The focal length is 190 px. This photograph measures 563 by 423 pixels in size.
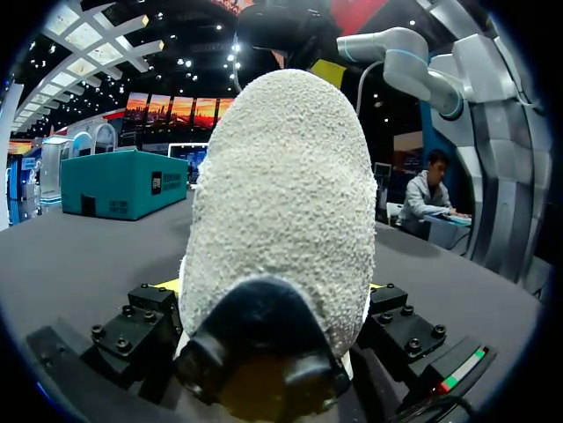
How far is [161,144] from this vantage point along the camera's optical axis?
4.217m

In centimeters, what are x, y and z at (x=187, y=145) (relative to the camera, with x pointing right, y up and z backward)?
(-240.6, 178.5, -449.7)

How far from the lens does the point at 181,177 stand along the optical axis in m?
0.566

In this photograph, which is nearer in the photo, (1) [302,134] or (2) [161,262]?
(1) [302,134]

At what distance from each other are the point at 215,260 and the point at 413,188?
1666 millimetres

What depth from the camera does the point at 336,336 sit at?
4.6cm

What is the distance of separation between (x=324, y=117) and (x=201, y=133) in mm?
5368

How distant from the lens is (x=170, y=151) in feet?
14.242

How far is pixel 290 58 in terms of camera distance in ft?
0.542

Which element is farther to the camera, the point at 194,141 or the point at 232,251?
the point at 194,141

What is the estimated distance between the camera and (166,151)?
430.8 cm

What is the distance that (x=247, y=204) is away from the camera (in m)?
0.049

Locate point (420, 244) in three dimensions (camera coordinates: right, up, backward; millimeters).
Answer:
(294, -68, -288)

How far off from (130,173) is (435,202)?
187.1cm

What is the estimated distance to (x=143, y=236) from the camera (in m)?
0.234

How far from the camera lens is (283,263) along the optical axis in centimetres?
4.6

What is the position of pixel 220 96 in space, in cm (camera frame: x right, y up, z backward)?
(-158.0, 327.4, -445.2)

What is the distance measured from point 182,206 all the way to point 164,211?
8.2 cm

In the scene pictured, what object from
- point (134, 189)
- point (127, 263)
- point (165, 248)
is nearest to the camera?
point (127, 263)

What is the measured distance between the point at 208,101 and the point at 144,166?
5.310 metres

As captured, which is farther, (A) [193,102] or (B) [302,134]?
(A) [193,102]

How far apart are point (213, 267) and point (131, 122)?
6.080 metres

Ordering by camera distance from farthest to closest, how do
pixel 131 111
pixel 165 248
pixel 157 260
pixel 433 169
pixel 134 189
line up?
pixel 131 111
pixel 433 169
pixel 134 189
pixel 165 248
pixel 157 260
